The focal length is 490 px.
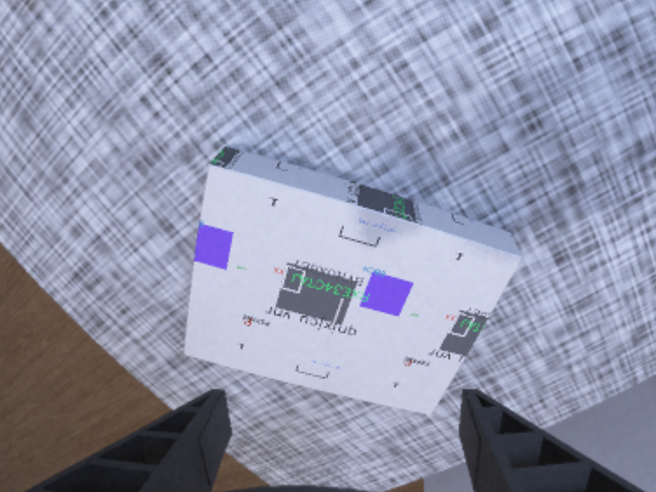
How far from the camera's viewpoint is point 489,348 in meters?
0.326

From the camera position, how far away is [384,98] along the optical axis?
250 millimetres

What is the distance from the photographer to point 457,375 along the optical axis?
0.341 m

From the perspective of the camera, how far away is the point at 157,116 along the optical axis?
26.4cm

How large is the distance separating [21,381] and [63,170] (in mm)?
2055

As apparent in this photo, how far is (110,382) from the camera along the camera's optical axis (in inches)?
68.90

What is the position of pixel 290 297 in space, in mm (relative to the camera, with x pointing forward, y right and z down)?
(279, -22, 30)

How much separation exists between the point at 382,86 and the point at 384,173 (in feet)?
0.164

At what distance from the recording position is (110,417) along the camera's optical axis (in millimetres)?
1865

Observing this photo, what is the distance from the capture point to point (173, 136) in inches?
10.62

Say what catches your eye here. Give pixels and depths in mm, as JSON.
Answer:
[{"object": "box", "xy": [339, 283], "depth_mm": 272}]

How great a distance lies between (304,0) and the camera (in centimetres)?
22.8

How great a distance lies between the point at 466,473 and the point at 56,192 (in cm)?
69.9

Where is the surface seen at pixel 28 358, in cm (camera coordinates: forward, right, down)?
(174.2, -126.9, 44.0)
